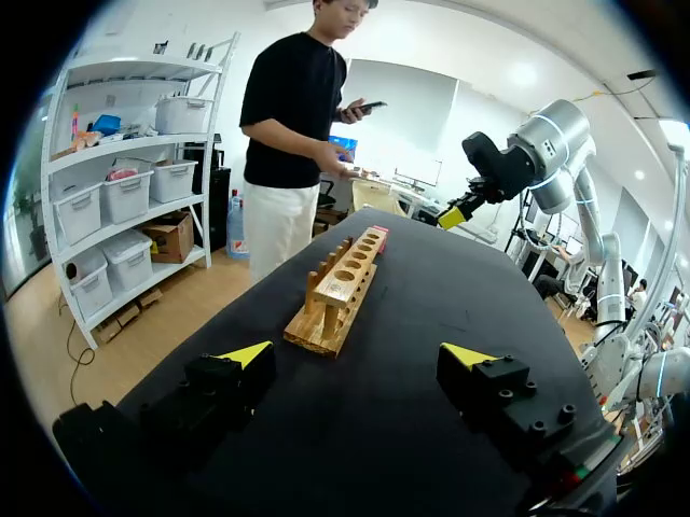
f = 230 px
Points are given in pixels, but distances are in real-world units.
1. Now find how far pixel (276, 299) is from pixel (483, 156). Roughly is fine.
0.37 meters.
2. camera to pixel (464, 92) distance pls
Roughly is fine.
2.04 meters.
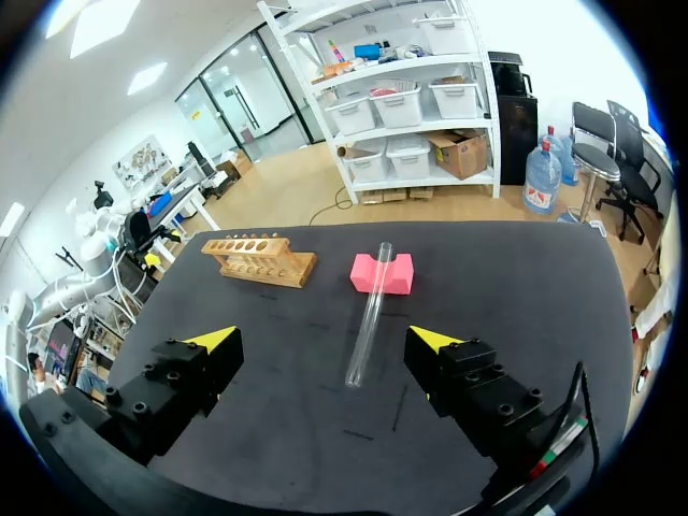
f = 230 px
3. Now find how far pixel (449, 427) is from pixel (178, 130). Roughly is fine.
5.62 meters.
4. camera to pixel (413, 348) distance pls
Roughly is fine.
0.09 meters.
